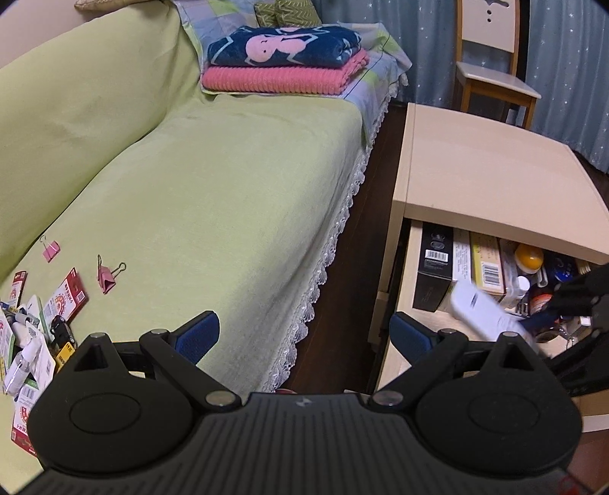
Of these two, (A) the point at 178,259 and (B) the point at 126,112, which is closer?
(A) the point at 178,259

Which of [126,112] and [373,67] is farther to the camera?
[373,67]

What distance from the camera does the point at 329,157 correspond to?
52.8cm

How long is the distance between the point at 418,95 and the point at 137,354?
1.660 metres

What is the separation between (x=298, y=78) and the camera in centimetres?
69.3

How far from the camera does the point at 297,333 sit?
20.48 inches

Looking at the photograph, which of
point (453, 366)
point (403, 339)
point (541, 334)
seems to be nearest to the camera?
point (453, 366)

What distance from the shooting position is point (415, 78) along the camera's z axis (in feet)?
4.130

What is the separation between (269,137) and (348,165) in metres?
0.227

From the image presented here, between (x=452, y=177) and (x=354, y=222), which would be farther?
(x=354, y=222)

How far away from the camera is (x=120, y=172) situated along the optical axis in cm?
52.3

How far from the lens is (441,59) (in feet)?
3.716

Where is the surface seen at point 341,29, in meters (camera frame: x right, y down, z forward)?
(0.102, -0.709, 0.708)

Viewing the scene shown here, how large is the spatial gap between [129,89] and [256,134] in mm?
417

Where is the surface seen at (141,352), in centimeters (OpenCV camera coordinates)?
(-5.9, 3.5, 8.4)

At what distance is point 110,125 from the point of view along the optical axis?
0.547m

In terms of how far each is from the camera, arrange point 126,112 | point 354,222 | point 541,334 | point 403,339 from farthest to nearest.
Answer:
1. point 354,222
2. point 126,112
3. point 541,334
4. point 403,339

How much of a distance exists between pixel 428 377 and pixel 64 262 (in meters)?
0.558

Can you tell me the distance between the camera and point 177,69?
67.9 centimetres

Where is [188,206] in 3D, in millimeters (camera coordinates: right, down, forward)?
(-186, -71, 410)

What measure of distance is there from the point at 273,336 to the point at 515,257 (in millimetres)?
380

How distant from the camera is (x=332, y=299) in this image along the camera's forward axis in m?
0.736

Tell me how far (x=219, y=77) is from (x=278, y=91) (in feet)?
0.664
